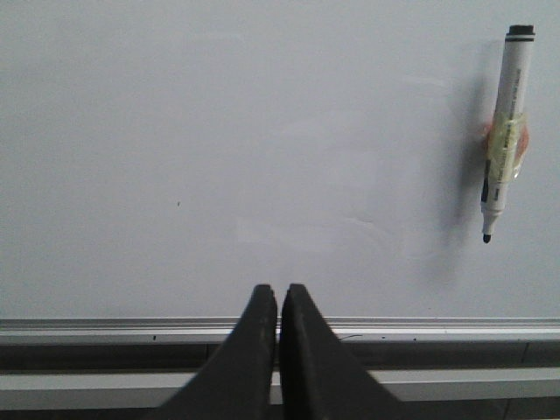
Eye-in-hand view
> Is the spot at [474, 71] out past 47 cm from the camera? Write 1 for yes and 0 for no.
0
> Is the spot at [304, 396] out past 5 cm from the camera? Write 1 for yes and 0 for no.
1
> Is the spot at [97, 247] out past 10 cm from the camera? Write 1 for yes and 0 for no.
1
